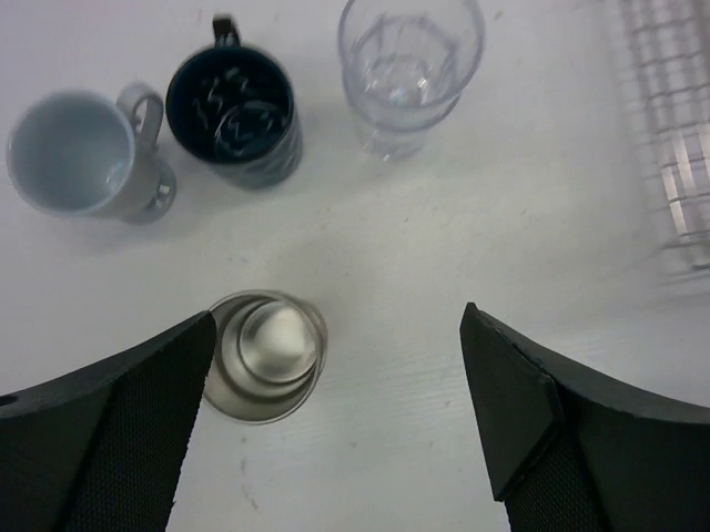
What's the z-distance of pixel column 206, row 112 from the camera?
33.6 cm
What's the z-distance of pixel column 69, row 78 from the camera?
38.0 cm
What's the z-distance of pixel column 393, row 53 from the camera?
31.6 cm
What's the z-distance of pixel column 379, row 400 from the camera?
36.4 cm
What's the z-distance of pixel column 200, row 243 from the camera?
37.2 cm
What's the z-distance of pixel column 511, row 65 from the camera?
38.2 cm
